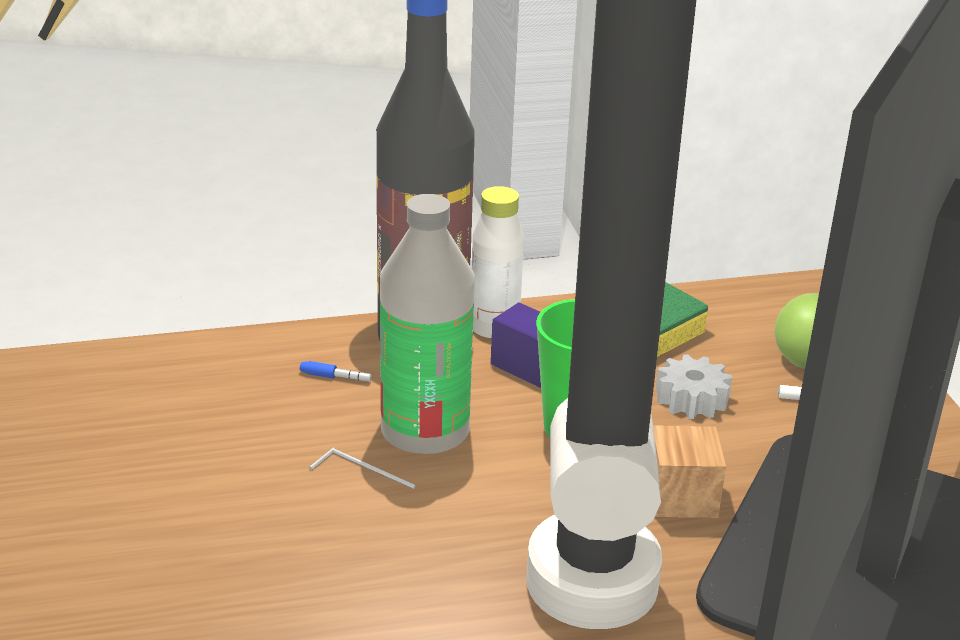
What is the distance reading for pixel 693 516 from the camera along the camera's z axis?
102.5 cm

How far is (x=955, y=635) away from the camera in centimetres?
92.1

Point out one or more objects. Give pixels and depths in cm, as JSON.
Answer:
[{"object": "hex key", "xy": [362, 464], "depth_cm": 106.1}, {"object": "bottle", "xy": [496, 257], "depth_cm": 117.0}]

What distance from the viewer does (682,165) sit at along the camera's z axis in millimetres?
2577

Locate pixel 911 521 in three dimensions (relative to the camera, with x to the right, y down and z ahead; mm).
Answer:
(287, 134, 962)

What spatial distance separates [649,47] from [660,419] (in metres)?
0.450

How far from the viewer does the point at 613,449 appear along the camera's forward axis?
86.5 centimetres

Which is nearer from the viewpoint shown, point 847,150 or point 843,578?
point 847,150

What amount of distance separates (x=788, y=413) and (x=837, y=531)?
0.342 metres

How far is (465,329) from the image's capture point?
1.036 m

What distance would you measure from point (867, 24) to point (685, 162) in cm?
39.0

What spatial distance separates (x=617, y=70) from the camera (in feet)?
2.437

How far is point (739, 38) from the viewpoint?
246.7 centimetres

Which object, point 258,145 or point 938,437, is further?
point 258,145

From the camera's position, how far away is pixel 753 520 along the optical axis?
1.010m

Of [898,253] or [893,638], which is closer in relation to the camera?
[898,253]

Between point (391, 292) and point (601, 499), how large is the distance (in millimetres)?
231

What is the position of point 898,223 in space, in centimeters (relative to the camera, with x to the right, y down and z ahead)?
(19.5, -4.5, 67.5)
